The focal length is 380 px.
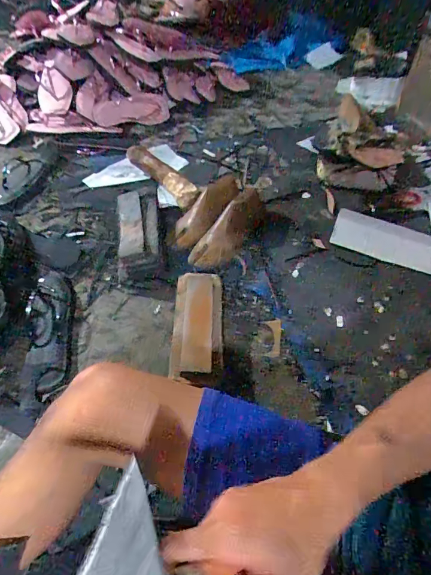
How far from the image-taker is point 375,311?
72.2cm

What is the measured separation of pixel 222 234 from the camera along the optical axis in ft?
2.712

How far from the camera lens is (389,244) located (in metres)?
0.891

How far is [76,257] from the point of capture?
81.2 centimetres

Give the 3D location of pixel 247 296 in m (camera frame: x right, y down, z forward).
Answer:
(0.065, 0.018, 0.760)

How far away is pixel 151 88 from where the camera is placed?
1.100m

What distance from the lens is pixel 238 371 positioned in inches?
26.64

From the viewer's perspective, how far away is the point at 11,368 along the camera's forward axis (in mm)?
631

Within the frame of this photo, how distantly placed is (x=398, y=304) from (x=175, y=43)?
94.2 cm

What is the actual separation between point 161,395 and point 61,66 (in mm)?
986

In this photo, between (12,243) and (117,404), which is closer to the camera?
(117,404)

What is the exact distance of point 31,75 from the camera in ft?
3.504

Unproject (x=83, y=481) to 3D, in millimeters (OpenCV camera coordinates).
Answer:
(-140, 206, 399)

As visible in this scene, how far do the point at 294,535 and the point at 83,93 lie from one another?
3.733ft

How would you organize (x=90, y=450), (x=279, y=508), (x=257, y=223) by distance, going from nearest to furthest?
(x=279, y=508) < (x=90, y=450) < (x=257, y=223)

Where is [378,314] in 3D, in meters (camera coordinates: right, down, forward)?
(0.309, 0.052, 0.715)

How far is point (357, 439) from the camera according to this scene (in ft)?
1.099

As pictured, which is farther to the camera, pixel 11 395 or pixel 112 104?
pixel 112 104

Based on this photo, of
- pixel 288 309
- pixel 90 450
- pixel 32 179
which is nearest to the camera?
pixel 90 450

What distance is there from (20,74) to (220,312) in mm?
937

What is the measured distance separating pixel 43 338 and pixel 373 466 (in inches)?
22.61

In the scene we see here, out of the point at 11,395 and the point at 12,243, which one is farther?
the point at 12,243

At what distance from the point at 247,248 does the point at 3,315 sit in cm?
49.4
